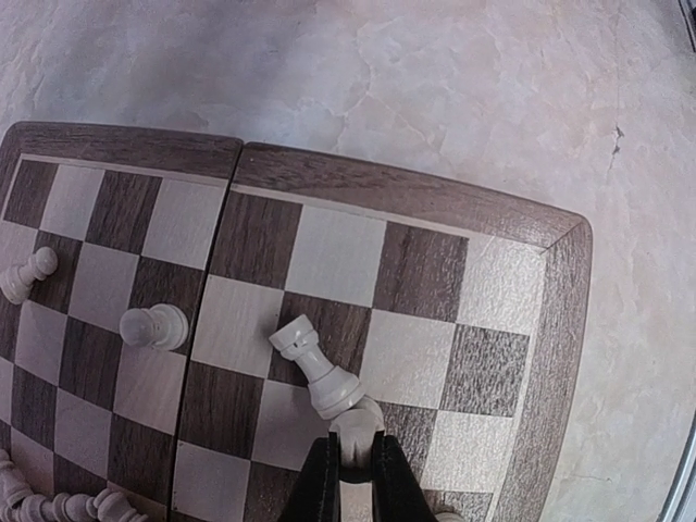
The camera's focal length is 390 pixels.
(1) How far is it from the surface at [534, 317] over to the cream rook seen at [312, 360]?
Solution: 82mm
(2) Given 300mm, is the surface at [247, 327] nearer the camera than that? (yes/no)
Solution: yes
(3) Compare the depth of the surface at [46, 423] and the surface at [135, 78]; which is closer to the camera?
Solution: the surface at [46, 423]
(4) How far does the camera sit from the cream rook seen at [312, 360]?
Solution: 112mm
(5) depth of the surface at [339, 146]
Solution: 164mm
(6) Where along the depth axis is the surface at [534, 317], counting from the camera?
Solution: 130mm
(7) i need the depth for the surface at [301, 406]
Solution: 122mm
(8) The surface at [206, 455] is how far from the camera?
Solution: 118mm
